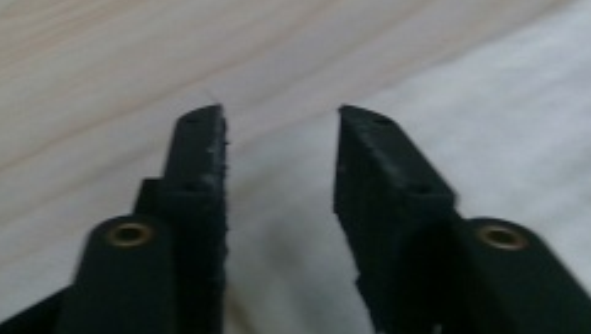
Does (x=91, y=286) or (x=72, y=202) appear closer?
(x=91, y=286)

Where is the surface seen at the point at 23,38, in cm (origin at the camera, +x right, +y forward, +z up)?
(-8.3, 15.1, 3.9)

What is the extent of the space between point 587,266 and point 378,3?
0.088 metres

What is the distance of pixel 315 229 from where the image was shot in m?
0.133

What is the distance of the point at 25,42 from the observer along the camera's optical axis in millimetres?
150

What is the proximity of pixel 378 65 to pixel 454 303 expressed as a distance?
89 mm

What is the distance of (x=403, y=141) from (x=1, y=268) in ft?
0.329

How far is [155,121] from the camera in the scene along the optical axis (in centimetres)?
14.2

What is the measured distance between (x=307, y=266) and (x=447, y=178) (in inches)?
1.67

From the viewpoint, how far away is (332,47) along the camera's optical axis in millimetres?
154

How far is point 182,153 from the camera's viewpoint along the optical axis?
3.37 inches

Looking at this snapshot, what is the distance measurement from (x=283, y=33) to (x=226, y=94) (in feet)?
0.086

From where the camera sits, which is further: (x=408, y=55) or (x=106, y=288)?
(x=408, y=55)

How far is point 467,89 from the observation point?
0.150 metres

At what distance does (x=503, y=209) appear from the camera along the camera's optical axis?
138 millimetres

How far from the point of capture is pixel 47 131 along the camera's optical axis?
140mm

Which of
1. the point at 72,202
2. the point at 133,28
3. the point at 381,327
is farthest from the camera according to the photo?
the point at 133,28

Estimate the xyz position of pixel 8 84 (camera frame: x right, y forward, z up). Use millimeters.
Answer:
(-83, 145, 24)

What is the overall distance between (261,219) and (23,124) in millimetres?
71

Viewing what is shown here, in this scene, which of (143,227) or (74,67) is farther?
(74,67)

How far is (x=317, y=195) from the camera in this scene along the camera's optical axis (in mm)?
136

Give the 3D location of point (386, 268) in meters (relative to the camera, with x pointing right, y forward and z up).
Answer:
(0.013, 0.083, -0.015)

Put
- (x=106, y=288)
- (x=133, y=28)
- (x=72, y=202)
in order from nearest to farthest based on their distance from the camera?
1. (x=106, y=288)
2. (x=72, y=202)
3. (x=133, y=28)
